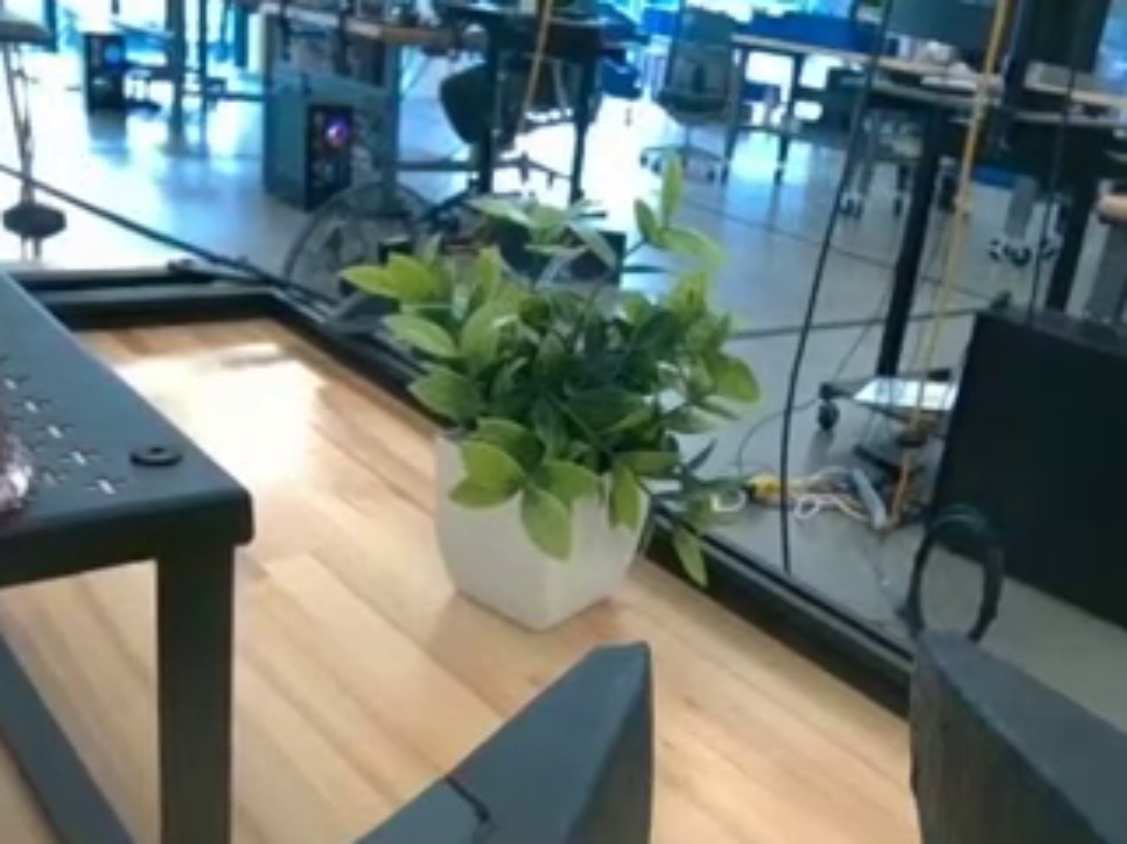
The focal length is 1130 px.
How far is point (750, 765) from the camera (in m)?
0.411
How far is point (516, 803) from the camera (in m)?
0.069
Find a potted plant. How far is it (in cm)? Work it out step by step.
Location: (575, 372)
Endpoints: (438, 443), (723, 345)
Span in pixels = sqrt((723 - 438)**2 + (443 - 345)**2) = 301 px
Physical span ~ 11.2 cm
Depth = focal length * physical span / span in pixels = 1130 * 11.2 / 301 = 42.0 cm
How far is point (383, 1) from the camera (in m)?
4.452
